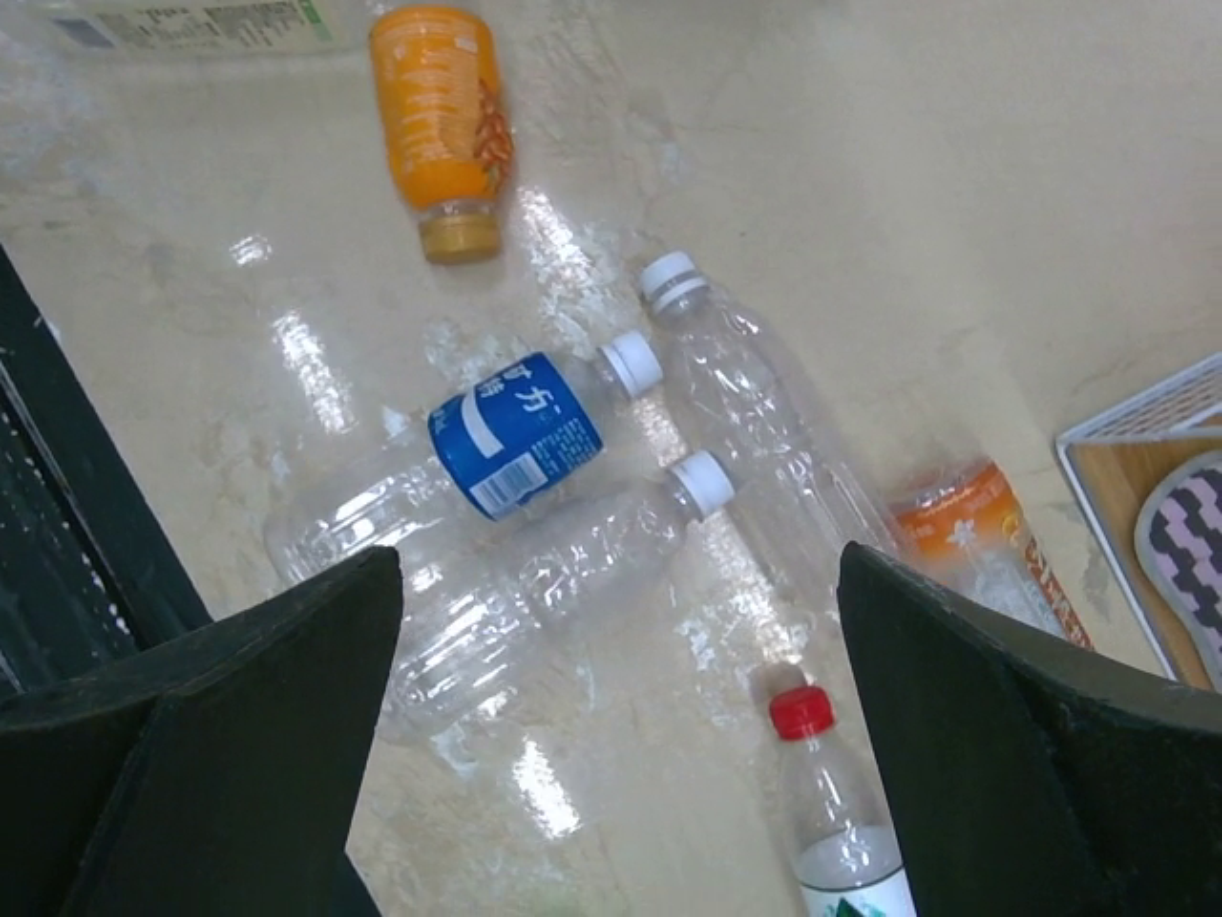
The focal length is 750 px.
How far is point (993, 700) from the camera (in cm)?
8.5
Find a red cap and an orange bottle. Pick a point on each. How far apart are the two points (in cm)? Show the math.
Red cap: at (799, 711), depth ≈ 38.6 cm
Orange bottle: at (434, 56), depth ≈ 35.7 cm
Gap in the image plane ≈ 37.0 cm
Depth gap = 38.6 - 35.7 = 2.9 cm
Distance = sqrt(gap in the image plane^2 + depth gap^2) = sqrt(37.0^2 + 2.9^2) = 37.1 cm
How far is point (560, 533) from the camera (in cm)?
37.1
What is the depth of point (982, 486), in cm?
36.2
